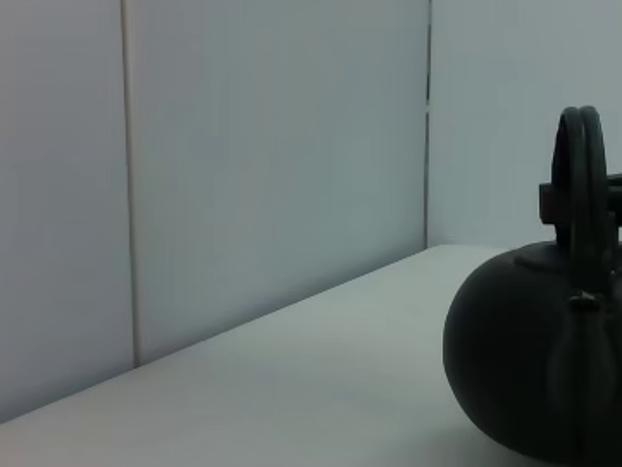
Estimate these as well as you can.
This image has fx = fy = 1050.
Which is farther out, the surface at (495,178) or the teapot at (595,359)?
the surface at (495,178)
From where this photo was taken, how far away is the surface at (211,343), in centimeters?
approximately 69.7 cm
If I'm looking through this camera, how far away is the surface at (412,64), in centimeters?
approximately 91.8 cm
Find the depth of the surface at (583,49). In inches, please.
approximately 34.6 in
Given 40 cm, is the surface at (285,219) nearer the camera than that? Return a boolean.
false
